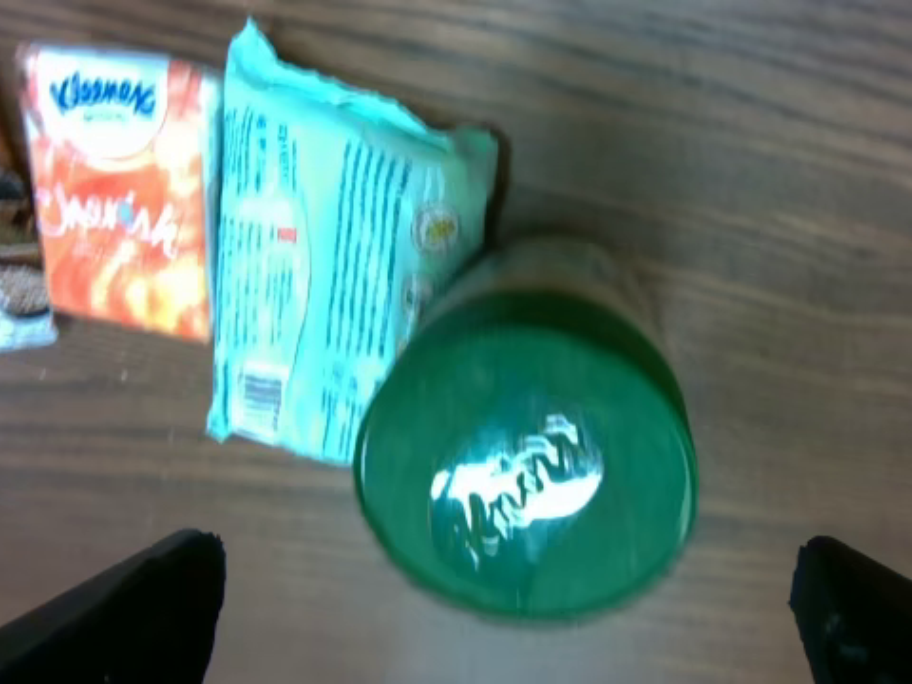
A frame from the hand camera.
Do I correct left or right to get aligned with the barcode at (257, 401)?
From what I can see, left.

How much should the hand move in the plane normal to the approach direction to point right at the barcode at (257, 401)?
The gripper should go 0.080 meters to the left and 0.027 meters down.

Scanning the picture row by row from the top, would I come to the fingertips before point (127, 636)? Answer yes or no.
Yes.

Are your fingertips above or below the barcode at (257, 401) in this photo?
The fingertips appear below the barcode at (257, 401) in the photo.

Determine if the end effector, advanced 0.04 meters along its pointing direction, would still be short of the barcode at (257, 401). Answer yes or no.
yes

